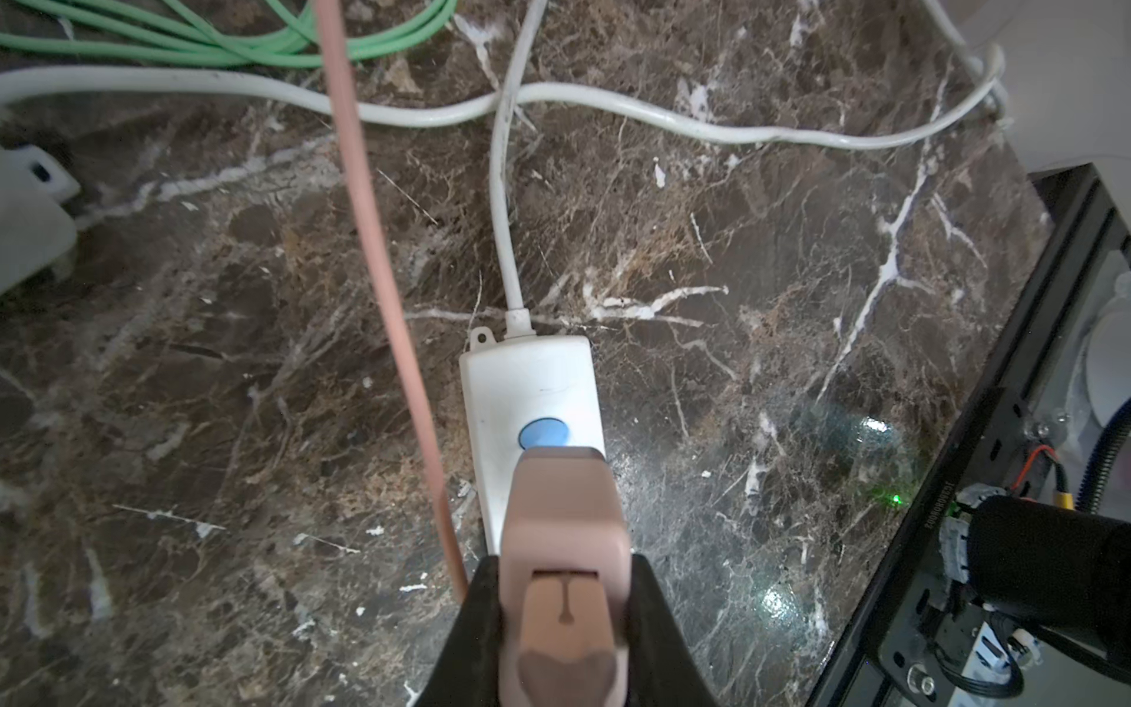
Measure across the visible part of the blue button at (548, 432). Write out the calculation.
Real span ≈ 2.0 cm
Endpoints: (518, 435), (569, 430)
Apparent span = √((569 - 518)² + (435 - 430)²) = 51 px
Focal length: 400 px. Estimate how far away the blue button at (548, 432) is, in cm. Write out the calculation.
Distance = focal length · real span / apparent span = 400 · 2.0 / 51 = 15.7 cm
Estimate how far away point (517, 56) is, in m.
0.165
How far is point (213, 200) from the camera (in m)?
0.150
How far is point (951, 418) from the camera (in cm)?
26.7
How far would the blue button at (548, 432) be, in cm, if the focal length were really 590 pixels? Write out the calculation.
Distance = focal length · real span / apparent span = 590 · 2.0 / 51 = 23.1 cm
